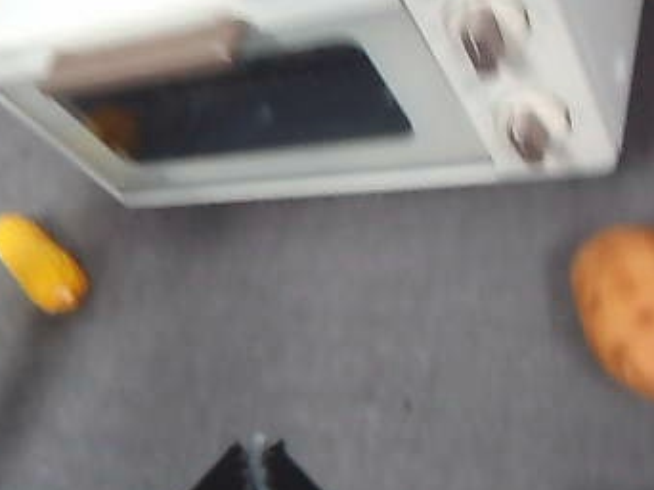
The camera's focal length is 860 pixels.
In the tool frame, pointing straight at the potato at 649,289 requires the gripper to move down.
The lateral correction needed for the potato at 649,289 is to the right.
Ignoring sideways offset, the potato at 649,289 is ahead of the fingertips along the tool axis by 25.4 centimetres.
